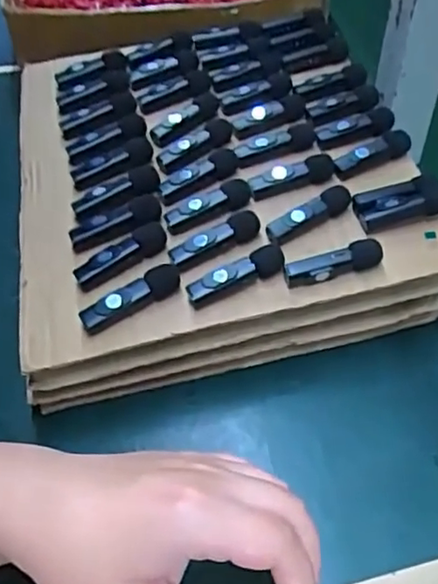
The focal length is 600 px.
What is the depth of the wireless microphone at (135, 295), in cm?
37.6
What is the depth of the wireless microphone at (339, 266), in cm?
38.8
